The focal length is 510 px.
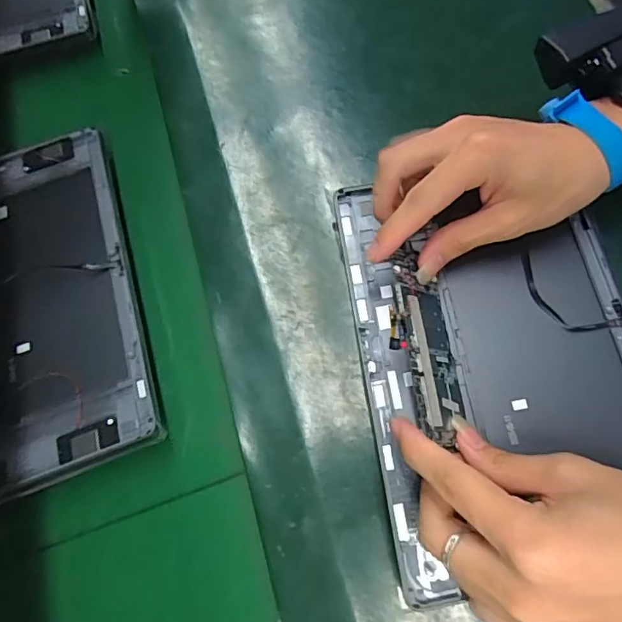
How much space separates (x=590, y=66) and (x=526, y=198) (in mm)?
101

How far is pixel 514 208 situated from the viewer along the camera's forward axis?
0.950 ft

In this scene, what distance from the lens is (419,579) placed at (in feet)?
0.906

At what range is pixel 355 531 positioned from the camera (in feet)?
1.014

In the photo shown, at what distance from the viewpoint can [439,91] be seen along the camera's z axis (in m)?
0.407

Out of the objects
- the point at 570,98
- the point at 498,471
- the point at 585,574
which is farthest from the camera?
the point at 570,98

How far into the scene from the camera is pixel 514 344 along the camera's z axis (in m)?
0.311

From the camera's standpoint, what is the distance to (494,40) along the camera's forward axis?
411mm

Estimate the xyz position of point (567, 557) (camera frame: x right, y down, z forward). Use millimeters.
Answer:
(103, 96, 199)

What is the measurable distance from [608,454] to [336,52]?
0.376 m

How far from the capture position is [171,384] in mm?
378

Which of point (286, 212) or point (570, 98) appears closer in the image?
point (570, 98)

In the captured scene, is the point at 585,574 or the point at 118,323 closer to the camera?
the point at 585,574

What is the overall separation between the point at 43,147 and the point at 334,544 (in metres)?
0.367

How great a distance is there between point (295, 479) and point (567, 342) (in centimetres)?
18.9

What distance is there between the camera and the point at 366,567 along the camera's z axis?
0.996 ft

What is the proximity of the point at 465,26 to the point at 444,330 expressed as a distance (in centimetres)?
29.0

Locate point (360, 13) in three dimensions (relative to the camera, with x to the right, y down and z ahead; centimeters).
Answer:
(4.8, -27.2, 43.9)

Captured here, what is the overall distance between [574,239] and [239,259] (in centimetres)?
24.0

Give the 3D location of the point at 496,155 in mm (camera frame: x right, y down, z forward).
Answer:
(106, -89, 271)

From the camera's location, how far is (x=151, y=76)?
466 mm

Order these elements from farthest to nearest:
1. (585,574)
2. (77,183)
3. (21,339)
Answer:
(77,183) → (21,339) → (585,574)

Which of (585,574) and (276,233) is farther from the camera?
(276,233)
